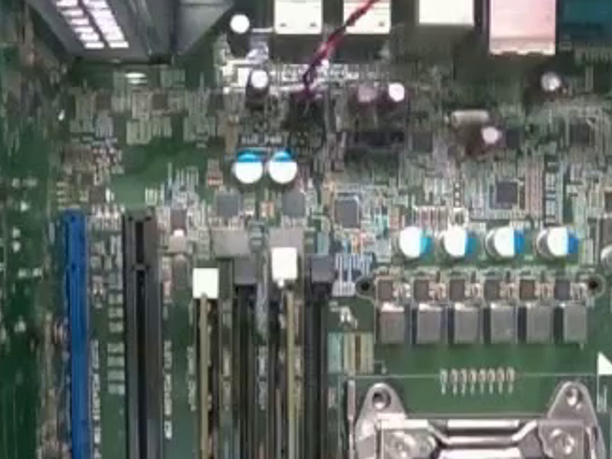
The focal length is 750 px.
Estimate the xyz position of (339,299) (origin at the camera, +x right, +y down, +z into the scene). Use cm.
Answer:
(0.9, 2.0, 21.5)

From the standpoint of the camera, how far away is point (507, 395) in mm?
217

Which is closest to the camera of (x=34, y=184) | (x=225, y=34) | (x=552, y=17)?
(x=34, y=184)

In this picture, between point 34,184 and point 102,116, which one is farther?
point 102,116

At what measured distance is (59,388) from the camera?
184mm

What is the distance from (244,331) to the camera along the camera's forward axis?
0.683ft

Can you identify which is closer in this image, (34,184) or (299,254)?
(34,184)

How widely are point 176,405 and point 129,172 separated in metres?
0.067

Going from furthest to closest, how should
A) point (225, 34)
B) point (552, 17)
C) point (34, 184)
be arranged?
1. point (225, 34)
2. point (552, 17)
3. point (34, 184)

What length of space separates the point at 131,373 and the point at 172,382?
0.012 metres

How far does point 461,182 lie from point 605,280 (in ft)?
0.166

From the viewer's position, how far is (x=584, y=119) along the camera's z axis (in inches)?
8.79

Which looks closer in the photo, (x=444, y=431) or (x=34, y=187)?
(x=34, y=187)

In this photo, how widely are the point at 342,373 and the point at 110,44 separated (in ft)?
0.358

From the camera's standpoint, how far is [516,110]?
222mm

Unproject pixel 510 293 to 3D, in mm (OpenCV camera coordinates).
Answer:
(58, 19, 218)

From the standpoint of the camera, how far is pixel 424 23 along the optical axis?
192 mm

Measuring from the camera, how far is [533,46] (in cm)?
19.2

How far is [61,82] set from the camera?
19.5 centimetres

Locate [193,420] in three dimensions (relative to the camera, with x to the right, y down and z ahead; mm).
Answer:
(-32, 54, 208)

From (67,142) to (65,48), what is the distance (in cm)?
2.8

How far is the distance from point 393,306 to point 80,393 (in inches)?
3.60

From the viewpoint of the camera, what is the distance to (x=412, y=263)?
0.217 metres
